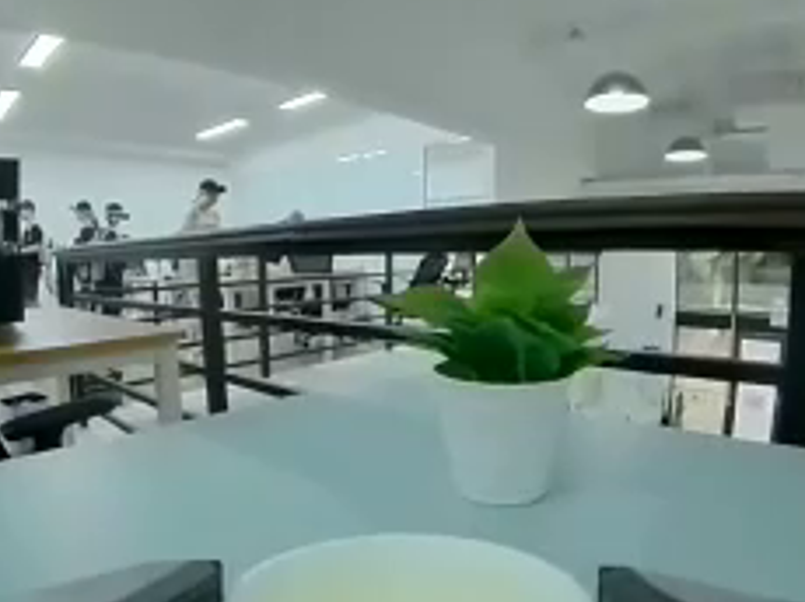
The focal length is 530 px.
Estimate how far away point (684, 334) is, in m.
7.835
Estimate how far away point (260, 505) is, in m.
0.398
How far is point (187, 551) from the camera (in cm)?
32.4
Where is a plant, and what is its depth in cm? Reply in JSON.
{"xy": [519, 327], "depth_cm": 36.5}
